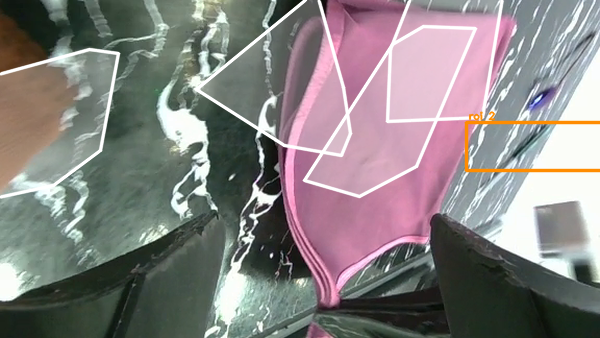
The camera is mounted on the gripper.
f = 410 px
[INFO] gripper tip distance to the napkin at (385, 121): 15.2cm
